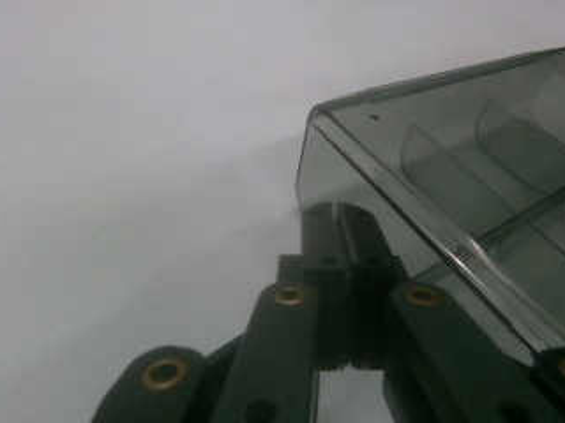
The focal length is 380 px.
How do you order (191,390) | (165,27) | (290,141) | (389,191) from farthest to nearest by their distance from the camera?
(165,27), (290,141), (389,191), (191,390)

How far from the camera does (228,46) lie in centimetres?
24.9

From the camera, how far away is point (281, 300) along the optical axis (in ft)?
0.226

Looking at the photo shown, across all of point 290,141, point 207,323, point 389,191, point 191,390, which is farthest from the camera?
point 290,141

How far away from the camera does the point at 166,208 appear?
0.521ft

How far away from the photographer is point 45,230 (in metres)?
0.145

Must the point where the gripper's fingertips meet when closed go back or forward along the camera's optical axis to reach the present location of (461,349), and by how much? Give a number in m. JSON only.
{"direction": "back", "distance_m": 0.058}

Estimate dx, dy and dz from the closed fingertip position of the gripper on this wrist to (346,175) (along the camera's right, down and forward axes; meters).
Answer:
(0.006, -0.019, 0.005)

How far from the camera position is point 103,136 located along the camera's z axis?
181 mm

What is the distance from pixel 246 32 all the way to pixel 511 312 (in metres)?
0.248

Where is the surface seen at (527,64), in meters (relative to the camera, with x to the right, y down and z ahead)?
(0.131, -0.079, 0.199)

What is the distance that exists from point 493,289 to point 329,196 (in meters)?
0.064

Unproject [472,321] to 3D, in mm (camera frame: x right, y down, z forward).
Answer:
(31, 18, 62)

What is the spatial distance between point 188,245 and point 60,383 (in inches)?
2.30

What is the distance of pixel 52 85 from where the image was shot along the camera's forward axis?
0.199m

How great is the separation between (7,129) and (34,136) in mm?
13

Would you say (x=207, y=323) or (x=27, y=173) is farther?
(x=27, y=173)

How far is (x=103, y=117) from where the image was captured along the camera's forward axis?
0.622ft

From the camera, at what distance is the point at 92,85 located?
0.204 metres

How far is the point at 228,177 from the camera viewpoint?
174 mm

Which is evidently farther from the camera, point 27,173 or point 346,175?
point 27,173

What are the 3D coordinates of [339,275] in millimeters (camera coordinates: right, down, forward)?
(12, 13, 77)

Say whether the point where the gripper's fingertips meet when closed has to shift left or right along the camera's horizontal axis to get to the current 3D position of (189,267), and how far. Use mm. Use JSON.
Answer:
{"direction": "left", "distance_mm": 48}

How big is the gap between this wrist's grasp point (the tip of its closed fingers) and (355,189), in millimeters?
17

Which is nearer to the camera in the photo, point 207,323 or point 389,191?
point 389,191

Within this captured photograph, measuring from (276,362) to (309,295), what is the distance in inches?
0.68

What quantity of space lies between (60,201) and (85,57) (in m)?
0.108
